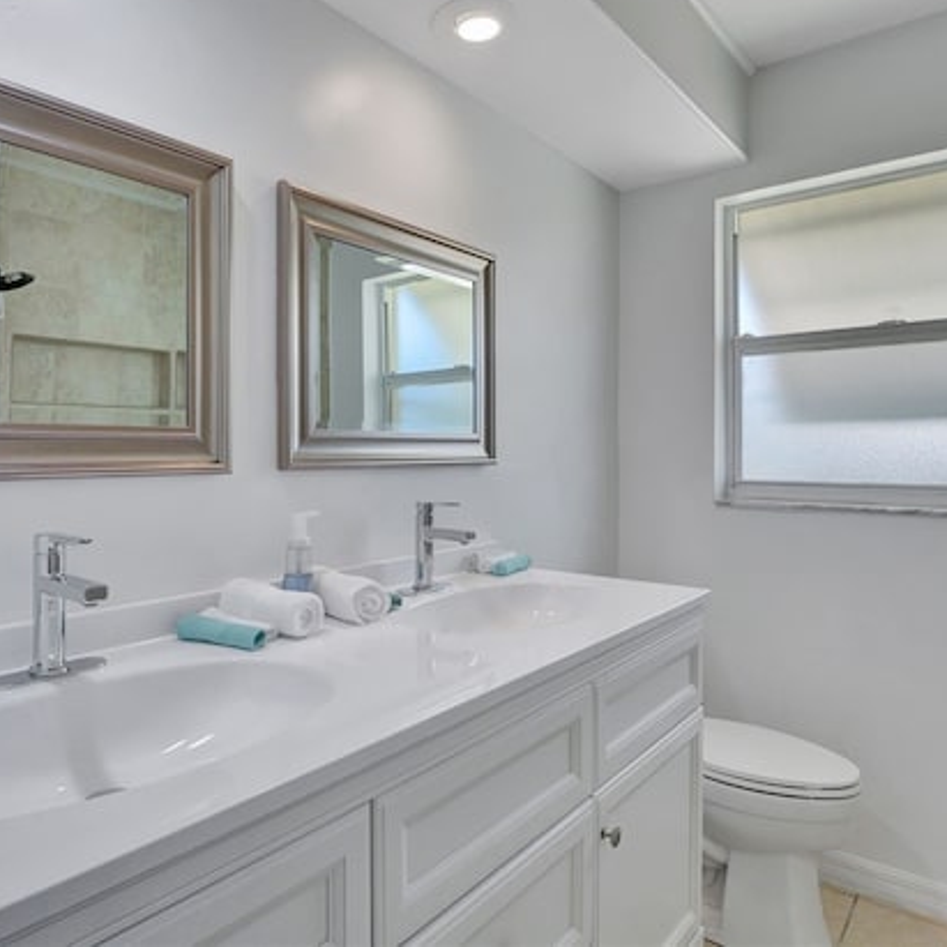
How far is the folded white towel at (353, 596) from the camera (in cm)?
120.1
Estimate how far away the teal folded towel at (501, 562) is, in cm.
169.3
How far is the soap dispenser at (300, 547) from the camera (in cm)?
122.7
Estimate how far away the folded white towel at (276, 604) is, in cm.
110.2
